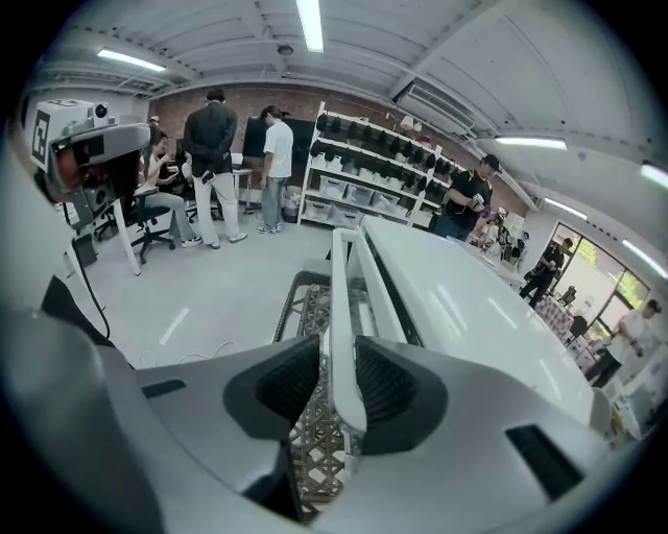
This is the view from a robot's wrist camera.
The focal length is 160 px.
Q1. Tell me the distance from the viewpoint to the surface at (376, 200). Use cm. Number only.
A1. 266.3

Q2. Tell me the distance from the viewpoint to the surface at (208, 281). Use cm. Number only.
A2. 123.7

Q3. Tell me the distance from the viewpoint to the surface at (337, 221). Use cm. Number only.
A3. 272.5

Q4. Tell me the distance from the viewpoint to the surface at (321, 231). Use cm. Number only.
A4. 292.1

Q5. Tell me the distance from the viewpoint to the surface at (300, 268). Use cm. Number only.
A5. 179.3

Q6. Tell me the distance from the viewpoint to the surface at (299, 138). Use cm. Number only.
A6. 218.6

